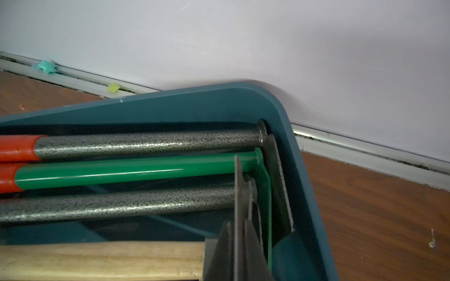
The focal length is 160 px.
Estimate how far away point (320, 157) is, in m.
0.21
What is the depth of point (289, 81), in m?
0.16
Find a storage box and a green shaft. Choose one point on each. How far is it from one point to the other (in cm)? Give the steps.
Storage box: pixel (195, 96), depth ≈ 17.0 cm
Green shaft: pixel (122, 170), depth ≈ 15.5 cm
Gap across the image ≈ 10.0 cm
Depth gap = 17.0 - 15.5 = 1.5 cm
Distance = sqrt(gap across the image^2 + depth gap^2) = sqrt(10.0^2 + 1.5^2) = 10.1 cm
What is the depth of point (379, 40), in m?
0.11
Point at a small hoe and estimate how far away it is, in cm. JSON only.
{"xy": [122, 204], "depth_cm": 14.3}
